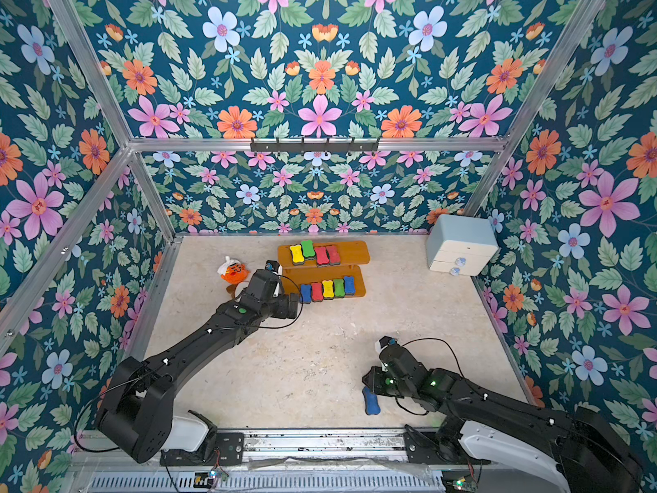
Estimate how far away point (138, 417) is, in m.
0.421
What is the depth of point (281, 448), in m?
0.766
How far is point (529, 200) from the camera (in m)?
0.889
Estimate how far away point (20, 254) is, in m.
0.618
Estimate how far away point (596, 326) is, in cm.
70.0
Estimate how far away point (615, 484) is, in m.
0.411
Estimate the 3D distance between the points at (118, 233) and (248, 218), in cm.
46.0
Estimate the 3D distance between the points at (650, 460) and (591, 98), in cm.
78.0
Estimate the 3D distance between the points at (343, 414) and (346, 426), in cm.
2.9
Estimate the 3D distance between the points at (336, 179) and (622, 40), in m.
0.726
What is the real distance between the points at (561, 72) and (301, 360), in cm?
104.5
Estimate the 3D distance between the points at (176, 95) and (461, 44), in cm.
76.6
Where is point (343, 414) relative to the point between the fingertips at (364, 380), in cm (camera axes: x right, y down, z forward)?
-6.6, 7.8, -3.9
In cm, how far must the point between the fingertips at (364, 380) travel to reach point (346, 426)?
12.9
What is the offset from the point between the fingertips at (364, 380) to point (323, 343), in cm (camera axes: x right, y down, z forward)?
-10.9, -8.0, 8.9
